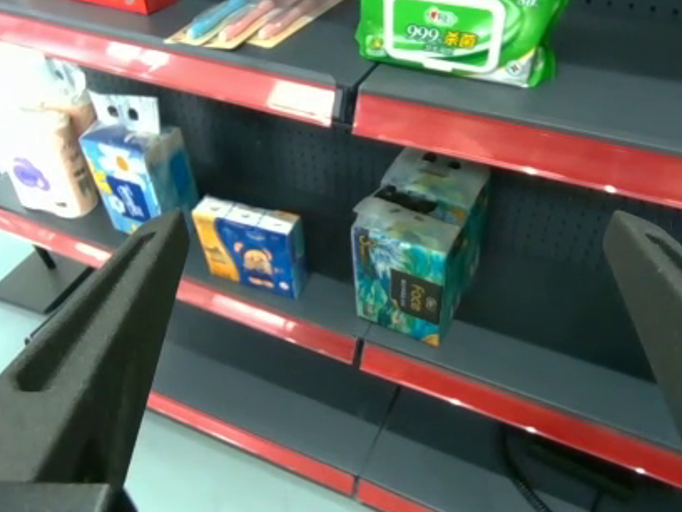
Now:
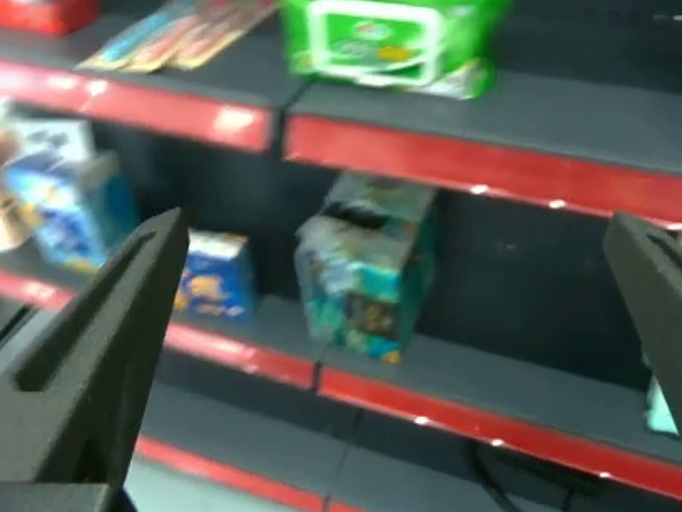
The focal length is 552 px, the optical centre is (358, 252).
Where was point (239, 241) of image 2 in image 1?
[292, 219]
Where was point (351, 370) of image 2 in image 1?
[393, 349]
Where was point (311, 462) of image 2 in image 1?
[345, 441]
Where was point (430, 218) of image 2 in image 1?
[479, 206]
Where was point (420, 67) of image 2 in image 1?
[484, 54]
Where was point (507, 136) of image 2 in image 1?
[564, 122]
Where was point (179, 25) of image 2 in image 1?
[257, 8]
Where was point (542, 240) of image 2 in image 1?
[588, 237]
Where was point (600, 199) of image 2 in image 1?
[654, 187]
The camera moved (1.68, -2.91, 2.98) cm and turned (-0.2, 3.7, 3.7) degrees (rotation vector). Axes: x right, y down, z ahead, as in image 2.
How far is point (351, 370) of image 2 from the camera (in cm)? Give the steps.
Same point in image 1: (393, 349)
Lens distortion: small
Corrected for the turn = (393, 349) rotated by (0.2, -3.7, -3.7) degrees = (363, 345)
Disparity in y = 345 - 370 = -25 px
Pixels from centre = 345 - 252 = 93 px
Depth = (focal length × move down - pixels from centre × move ahead) / disparity = (552 × (-2.91) - 93 × 2.98) / (-25) = (-1606.32 - 277.14) / (-25) = -1883.46 / (-25) = 75.3 cm
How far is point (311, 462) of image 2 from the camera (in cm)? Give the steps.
Same point in image 1: (345, 441)
Lens distortion: small
Corrected for the turn = (345, 441) rotated by (0.2, -3.7, -3.7) degrees = (321, 441)
Disparity in y = 441 - 462 = -21 px
Pixels from centre = 441 - 252 = 189 px
Depth = (focal length × move down - pixels from centre × move ahead) / disparity = (552 × (-2.91) - 189 × 2.98) / (-21) = (-1606.32 - 563.22) / (-21) = -2169.54 / (-21) = 103.3 cm
